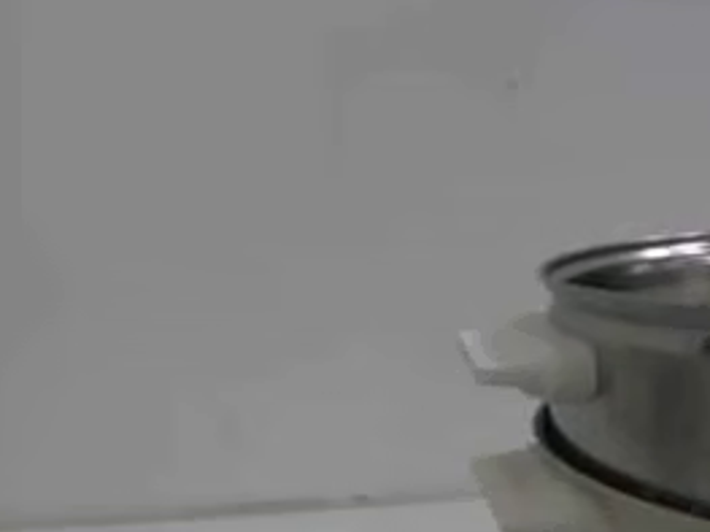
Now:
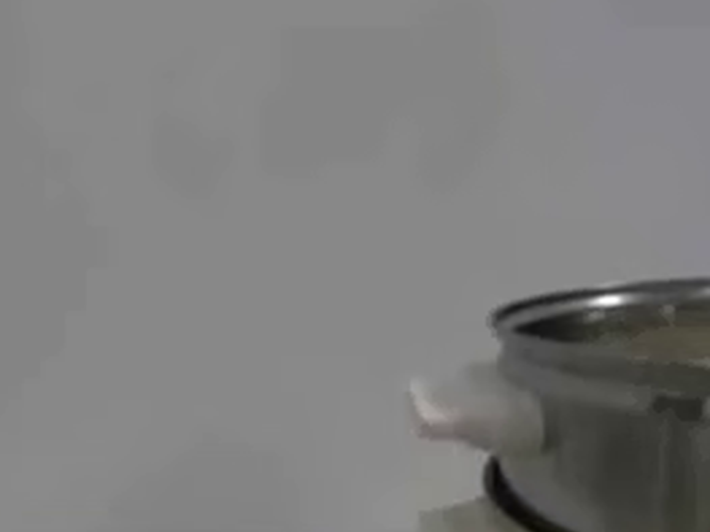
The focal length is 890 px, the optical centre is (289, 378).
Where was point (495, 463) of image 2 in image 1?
[546, 409]
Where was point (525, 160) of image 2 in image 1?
[565, 116]
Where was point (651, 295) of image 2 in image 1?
[698, 247]
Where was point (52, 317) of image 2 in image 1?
[102, 282]
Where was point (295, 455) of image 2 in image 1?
[340, 412]
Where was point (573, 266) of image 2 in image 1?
[614, 220]
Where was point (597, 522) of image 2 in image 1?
[648, 462]
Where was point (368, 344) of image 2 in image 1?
[411, 302]
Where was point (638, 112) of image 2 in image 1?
[679, 64]
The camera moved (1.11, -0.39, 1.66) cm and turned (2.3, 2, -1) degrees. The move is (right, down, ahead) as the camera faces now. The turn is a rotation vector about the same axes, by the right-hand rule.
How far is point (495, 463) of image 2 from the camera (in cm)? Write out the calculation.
Match in image 1: (546, 409)
Lens distortion: small
Without the rotation = (546, 409) rotated by (-2.3, -2, 1) degrees = (512, 449)
Shift in x = 512 − 495 = 17 px
Pixels from centre = 512 − 289 = 223 px
Depth = (focal length × move right − pixels from centre × move ahead) ÷ shift = (890 × 1.11 − 223 × 1.66) ÷ 17 = (987.9 − 370.18) ÷ 17 = 617.72 ÷ 17 = 36.3 cm
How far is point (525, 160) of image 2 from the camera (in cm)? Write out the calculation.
Match in image 1: (565, 116)
Lens distortion: small
Without the rotation = (565, 116) rotated by (-2.3, -2, 1) degrees = (533, 161)
Shift in x = 533 − 525 = 8 px, too small to triangulate
Depth ≈ 66.0 cm
